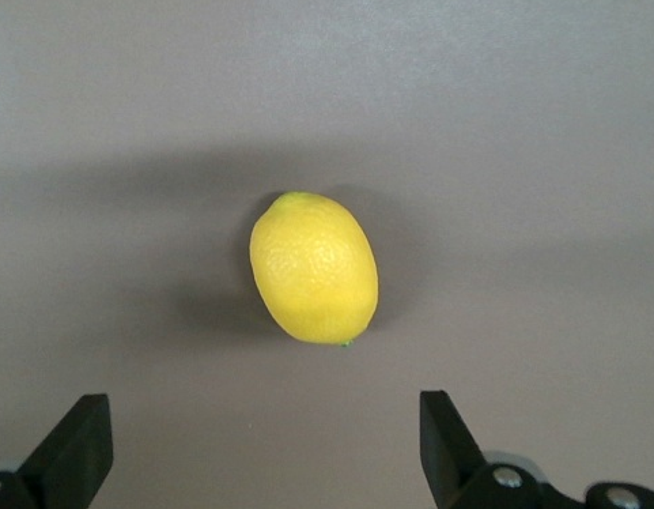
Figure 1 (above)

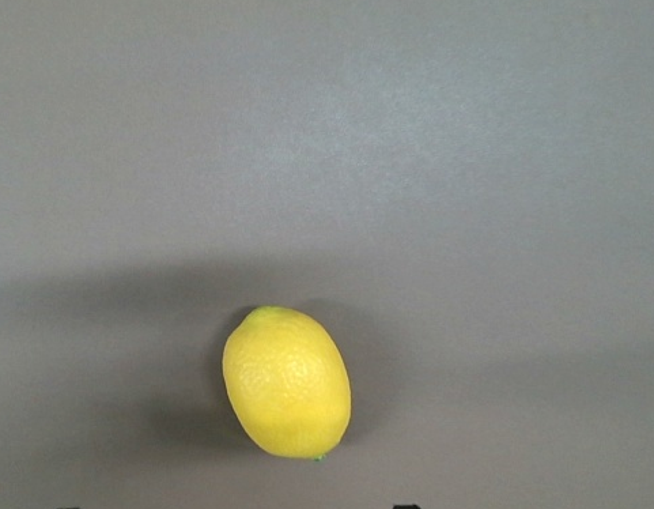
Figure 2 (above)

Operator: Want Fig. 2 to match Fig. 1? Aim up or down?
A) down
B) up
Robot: A
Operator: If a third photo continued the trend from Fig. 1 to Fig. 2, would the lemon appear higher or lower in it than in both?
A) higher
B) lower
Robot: B
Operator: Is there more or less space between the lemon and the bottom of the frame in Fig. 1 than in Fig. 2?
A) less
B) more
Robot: B
